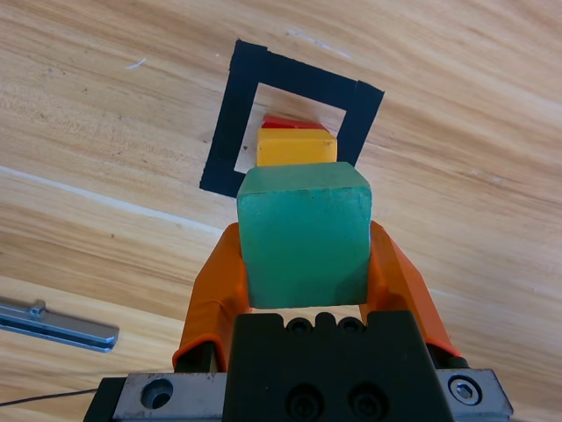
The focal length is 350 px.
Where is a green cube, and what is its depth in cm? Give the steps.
Position in the image: (305, 233)
Endpoints: (240, 239), (369, 232)
Apparent size = sqrt((369 - 240)^2 + (239 - 232)^2) = 129 px
Physical size ≈ 4.2 cm
Depth = focal length * physical size / apparent size = 350 * 4.2 / 129 = 11.4 cm
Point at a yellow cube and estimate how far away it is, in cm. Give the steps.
Position in the image: (297, 148)
Endpoints: (257, 146), (336, 146)
Apparent size = 336 - 257 = 79 px
Physical size ≈ 3.7 cm
Depth = focal length * physical size / apparent size = 350 * 3.7 / 79 = 16.4 cm
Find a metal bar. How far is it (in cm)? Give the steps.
Position in the image: (53, 320)
Endpoints: (53, 340), (60, 312)
Apparent size = sqrt((60 - 53)^2 + (340 - 312)^2) = 29 px
Physical size ≈ 2.2 cm
Depth = focal length * physical size / apparent size = 350 * 2.2 / 29 = 26.6 cm
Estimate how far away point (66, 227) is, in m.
0.261
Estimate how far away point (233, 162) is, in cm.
24.6
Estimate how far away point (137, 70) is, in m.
0.224
